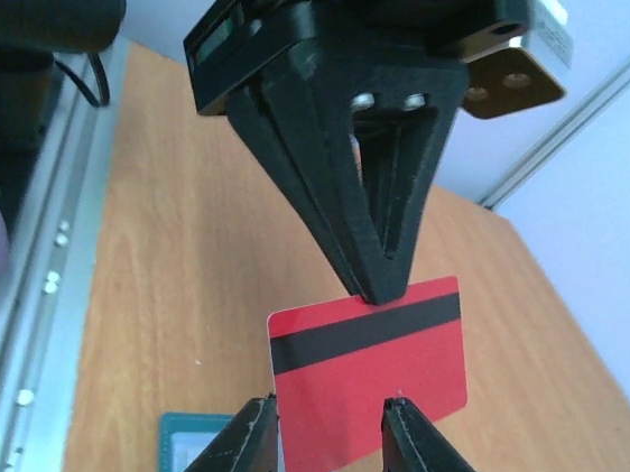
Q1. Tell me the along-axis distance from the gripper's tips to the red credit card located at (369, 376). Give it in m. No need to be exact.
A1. 0.04 m or so.

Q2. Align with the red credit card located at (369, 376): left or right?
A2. The answer is right.

